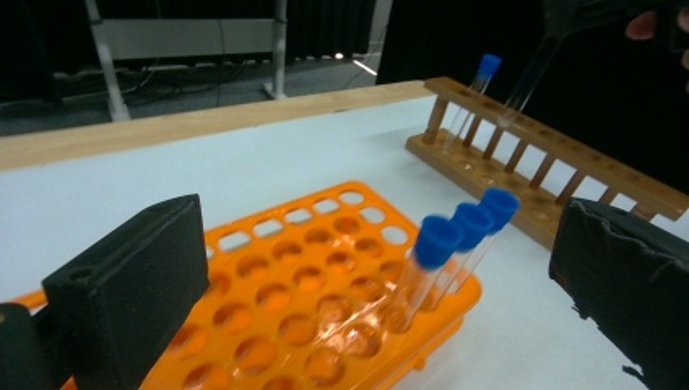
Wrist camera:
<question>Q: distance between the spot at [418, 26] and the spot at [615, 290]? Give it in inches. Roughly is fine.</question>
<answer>58 inches</answer>
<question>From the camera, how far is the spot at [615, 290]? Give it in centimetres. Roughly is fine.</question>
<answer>7 centimetres</answer>
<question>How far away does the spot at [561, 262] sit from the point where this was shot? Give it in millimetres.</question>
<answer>82 millimetres</answer>
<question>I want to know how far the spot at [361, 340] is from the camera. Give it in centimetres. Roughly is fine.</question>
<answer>17 centimetres</answer>
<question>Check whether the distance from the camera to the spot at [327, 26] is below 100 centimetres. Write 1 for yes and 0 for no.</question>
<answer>0</answer>
